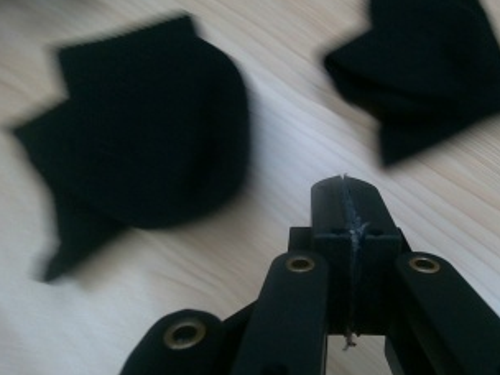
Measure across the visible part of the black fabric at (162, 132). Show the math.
Physical size ≈ 9.6 cm
Edges: (37, 167), (247, 110)
Size in the image = √((247 - 37)² + (167 - 110)²) = 218 px
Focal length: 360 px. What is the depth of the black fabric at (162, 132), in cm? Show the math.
Distance = focal length × physical size / size in the image = 360 × 9.6 / 218 = 15.9 cm
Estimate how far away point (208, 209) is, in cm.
15.1
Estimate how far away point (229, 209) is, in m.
0.153
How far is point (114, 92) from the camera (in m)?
0.173
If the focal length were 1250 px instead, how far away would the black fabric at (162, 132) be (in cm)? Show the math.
Distance = focal length × physical size / size in the image = 1250 × 9.6 / 218 = 55.0 cm
